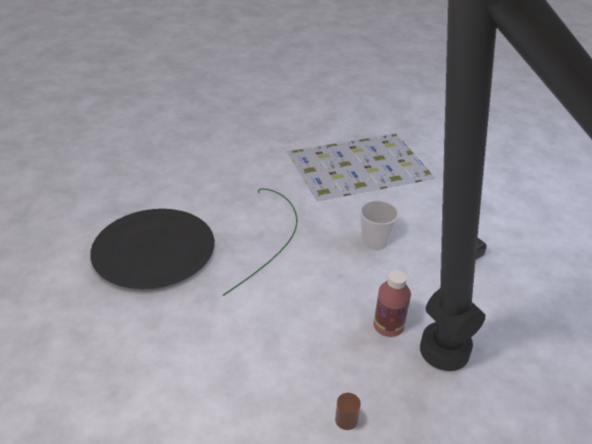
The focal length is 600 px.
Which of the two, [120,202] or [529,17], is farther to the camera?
[120,202]

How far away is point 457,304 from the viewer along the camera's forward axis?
880 millimetres

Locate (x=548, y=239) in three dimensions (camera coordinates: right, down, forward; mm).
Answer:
(523, 36, 1230)

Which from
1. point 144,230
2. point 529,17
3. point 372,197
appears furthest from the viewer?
point 372,197

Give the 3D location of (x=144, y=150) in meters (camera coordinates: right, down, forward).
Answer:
(-0.362, -0.171, 1.449)

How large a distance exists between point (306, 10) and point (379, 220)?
1263mm

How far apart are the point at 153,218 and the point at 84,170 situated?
0.857 ft

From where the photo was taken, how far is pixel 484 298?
109.5 centimetres

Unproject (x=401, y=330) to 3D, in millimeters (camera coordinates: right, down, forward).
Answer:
(179, 185, 1019)

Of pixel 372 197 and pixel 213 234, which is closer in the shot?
pixel 213 234

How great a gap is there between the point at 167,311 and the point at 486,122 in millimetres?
644

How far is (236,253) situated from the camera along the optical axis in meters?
1.174

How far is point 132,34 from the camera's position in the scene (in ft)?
6.488

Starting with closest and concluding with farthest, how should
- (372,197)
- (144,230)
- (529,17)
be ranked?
(529,17) → (144,230) → (372,197)

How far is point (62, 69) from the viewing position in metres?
1.769

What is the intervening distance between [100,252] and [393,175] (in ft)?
2.176

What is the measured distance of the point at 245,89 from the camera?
1.705 m

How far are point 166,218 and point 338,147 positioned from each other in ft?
1.567

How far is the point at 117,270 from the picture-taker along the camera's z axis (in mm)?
1115

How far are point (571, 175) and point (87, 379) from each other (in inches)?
44.94

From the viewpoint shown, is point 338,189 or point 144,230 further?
point 338,189

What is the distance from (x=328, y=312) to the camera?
3.480 feet

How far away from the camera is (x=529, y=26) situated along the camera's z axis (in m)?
0.554
